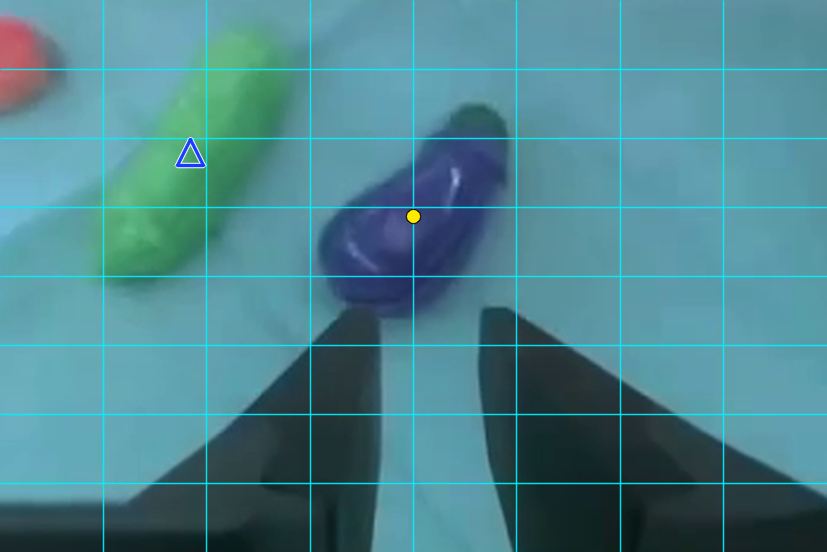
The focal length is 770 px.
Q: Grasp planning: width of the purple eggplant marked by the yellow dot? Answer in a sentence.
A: The purple eggplant marked by the yellow dot has a width of 3 cm.
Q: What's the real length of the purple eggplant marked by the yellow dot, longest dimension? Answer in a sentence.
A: The longest side of the purple eggplant marked by the yellow dot is approximately 7 cm.
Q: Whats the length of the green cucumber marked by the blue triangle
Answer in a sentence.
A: The estimated length of the green cucumber marked by the blue triangle is 9 cm.
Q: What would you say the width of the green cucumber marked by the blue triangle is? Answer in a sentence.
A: The real-world width of the green cucumber marked by the blue triangle is close to 3 cm.
